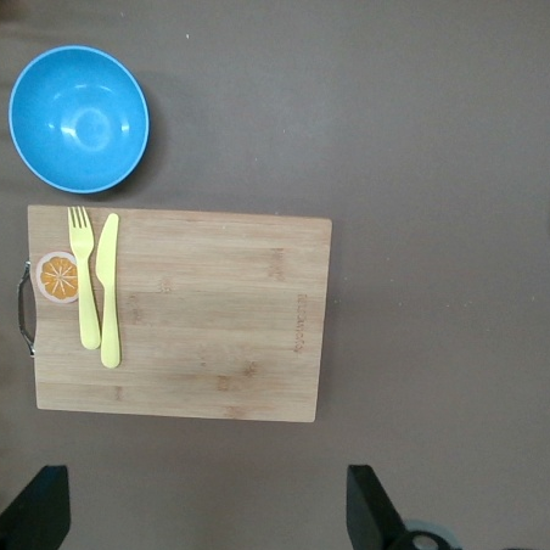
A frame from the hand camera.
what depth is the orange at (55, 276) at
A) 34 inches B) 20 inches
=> B
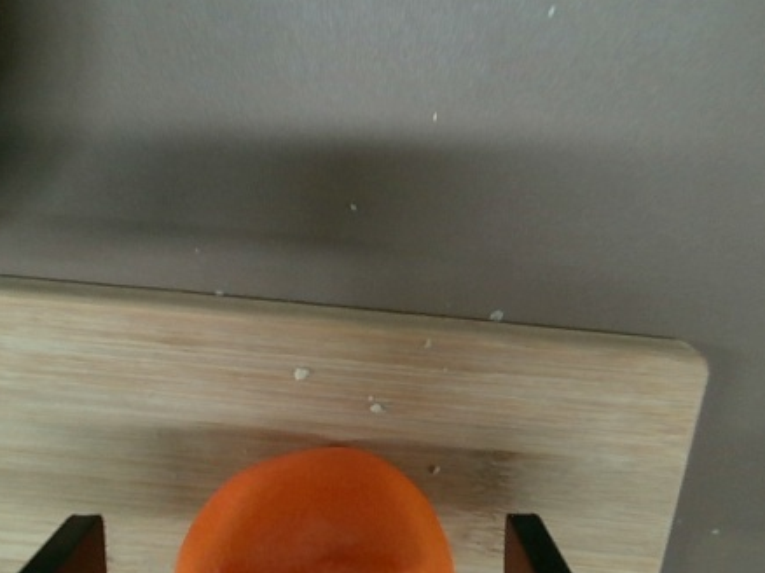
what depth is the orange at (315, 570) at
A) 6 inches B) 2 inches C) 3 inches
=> A
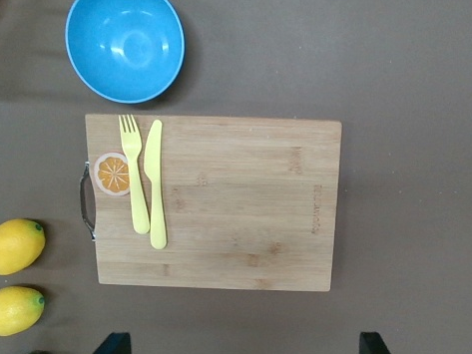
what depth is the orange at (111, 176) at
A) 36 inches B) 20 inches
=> B
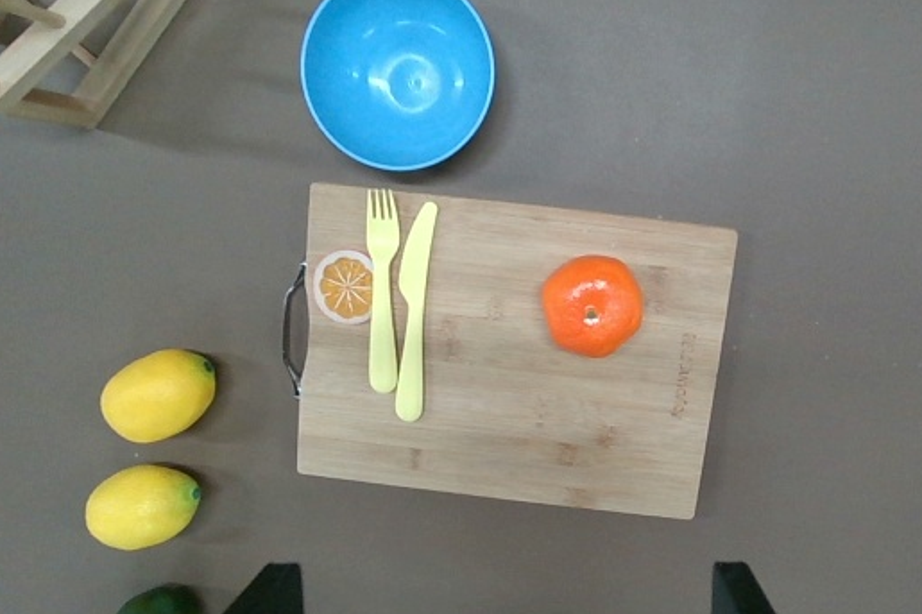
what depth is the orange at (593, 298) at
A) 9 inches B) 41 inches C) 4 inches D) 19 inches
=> D
